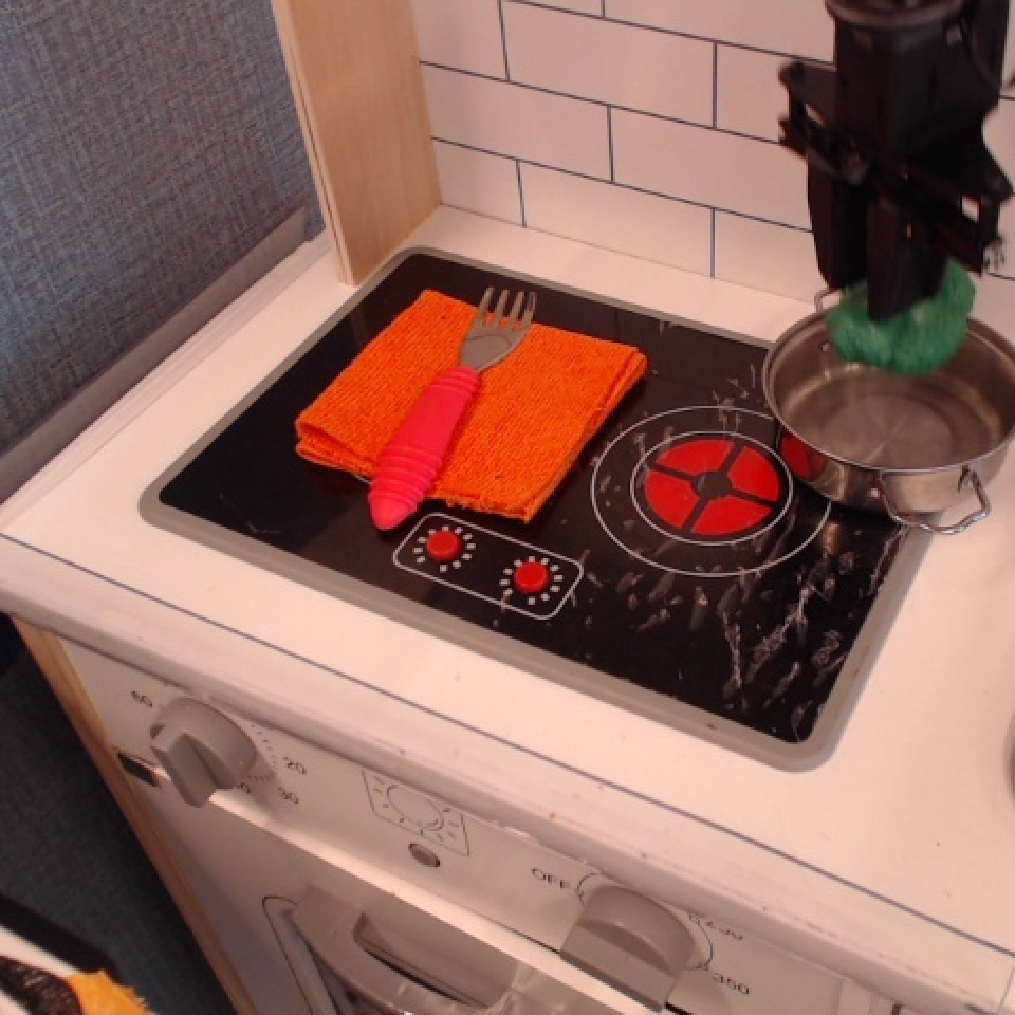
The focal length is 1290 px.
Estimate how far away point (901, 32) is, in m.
0.361
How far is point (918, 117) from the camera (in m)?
0.390
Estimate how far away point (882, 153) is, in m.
0.394
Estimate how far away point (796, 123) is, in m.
0.443
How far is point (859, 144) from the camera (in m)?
0.398
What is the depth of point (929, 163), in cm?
38.7
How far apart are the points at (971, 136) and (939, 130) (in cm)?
1.0
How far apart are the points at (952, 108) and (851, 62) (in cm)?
3.6
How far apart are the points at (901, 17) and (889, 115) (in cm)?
3.2
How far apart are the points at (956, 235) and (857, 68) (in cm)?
5.8
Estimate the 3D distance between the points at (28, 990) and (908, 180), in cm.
32.6
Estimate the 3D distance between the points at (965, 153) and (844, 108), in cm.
4.0
